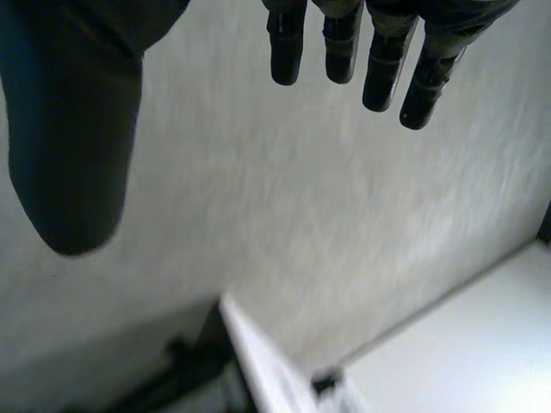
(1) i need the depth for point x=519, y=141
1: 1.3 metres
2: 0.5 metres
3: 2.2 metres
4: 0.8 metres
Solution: 1
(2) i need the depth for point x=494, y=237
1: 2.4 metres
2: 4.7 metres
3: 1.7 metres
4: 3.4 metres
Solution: 3
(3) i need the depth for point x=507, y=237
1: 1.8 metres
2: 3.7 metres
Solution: 1
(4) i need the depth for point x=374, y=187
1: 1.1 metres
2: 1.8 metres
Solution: 1
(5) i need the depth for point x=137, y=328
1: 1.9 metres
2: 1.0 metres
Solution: 2
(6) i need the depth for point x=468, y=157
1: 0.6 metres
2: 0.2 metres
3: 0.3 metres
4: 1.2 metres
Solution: 4
